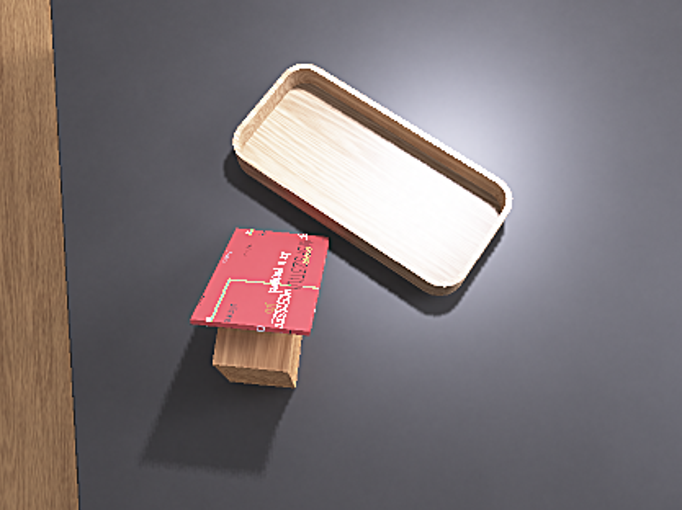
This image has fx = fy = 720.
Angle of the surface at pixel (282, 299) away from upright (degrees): 44 degrees
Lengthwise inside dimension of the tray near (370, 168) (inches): 8 in
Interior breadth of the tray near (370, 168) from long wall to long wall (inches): 4 in
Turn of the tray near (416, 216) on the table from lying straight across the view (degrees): 35 degrees
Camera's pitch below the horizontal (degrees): 72 degrees
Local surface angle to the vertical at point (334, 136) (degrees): 90 degrees
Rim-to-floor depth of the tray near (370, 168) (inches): 1 in
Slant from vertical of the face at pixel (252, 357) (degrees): 90 degrees
